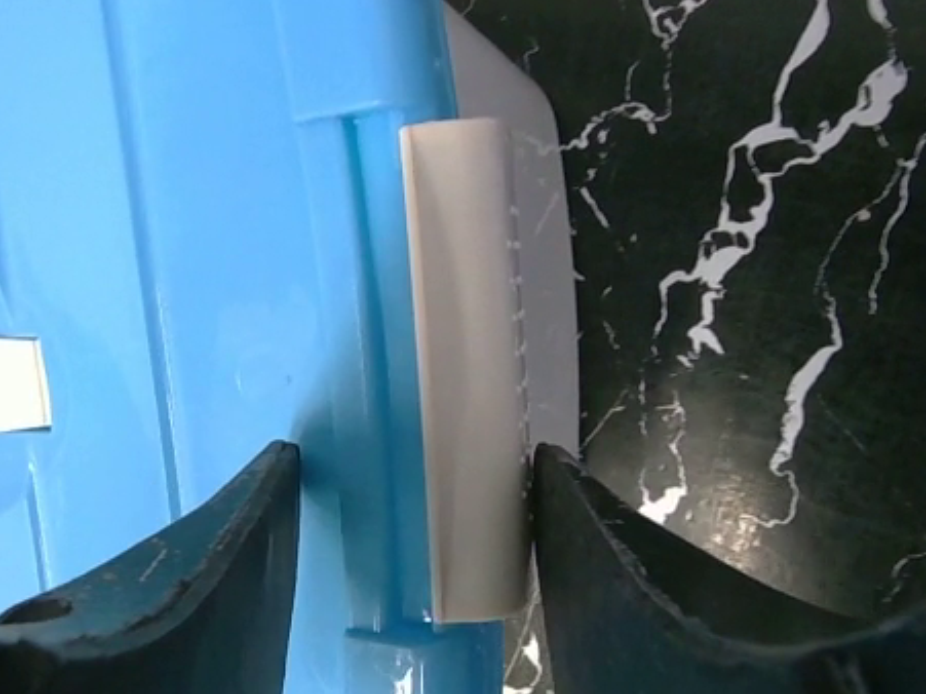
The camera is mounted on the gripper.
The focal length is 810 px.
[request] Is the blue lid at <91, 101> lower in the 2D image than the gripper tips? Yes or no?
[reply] No.
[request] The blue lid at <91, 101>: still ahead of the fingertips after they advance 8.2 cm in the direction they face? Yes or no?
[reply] no
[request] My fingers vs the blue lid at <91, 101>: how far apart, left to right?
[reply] Estimate: 65 mm to the left.
